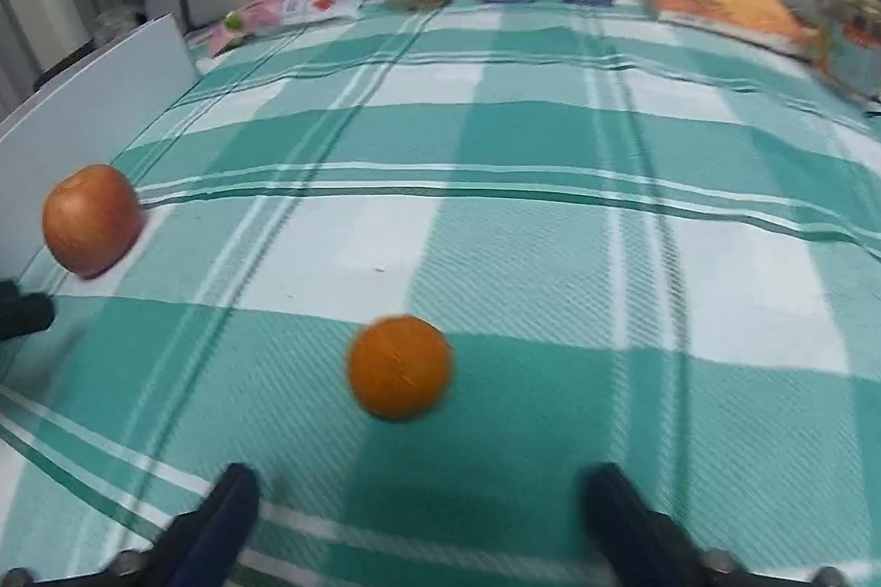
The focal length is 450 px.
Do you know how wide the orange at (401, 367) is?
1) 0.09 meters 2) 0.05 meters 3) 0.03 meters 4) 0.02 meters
3
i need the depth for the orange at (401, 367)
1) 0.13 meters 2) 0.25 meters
1
